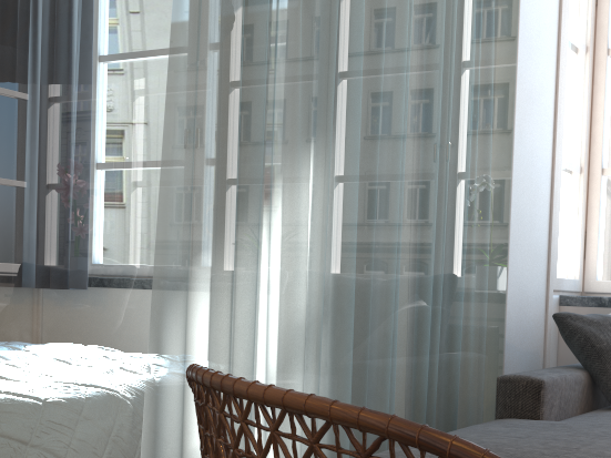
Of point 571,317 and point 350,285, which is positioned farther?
point 571,317

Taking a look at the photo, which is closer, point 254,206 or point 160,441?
point 160,441

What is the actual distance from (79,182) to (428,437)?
1.29 meters

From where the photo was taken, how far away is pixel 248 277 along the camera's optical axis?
2207 mm

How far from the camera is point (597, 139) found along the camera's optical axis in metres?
4.39

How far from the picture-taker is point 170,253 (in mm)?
1981

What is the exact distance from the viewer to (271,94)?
2.29 metres

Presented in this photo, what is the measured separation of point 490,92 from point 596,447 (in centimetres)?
152

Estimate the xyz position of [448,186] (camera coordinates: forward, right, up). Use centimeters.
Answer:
(312, 45, 13)

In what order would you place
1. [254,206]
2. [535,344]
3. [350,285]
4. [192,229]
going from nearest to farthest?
[192,229]
[254,206]
[350,285]
[535,344]

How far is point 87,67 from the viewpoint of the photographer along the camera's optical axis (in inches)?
70.9

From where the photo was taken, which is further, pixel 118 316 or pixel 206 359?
pixel 206 359

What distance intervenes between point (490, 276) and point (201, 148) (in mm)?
1651

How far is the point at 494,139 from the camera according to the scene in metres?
3.44

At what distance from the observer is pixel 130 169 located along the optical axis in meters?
1.89

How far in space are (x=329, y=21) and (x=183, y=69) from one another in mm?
602

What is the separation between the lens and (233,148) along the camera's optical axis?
2162 mm

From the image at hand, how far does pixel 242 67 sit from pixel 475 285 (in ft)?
4.71

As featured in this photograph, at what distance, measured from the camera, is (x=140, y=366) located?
1.90m

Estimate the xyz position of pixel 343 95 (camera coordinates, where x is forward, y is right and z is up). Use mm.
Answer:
(2560, 98, 338)

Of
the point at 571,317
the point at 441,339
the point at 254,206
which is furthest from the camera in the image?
the point at 571,317

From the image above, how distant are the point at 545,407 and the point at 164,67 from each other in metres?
1.57

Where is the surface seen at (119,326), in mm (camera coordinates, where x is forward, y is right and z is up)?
(1854, -349, -184)
